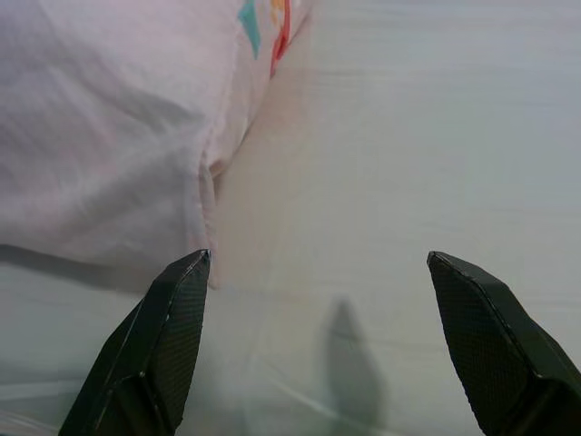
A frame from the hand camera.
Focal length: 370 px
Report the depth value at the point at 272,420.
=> 13.8 cm or so.
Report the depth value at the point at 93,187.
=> 12.6 cm or so.
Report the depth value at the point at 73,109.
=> 12.2 cm or so.
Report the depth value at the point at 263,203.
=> 19.5 cm or so.
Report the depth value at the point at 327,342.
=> 15.1 cm or so.
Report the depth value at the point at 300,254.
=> 17.5 cm or so.
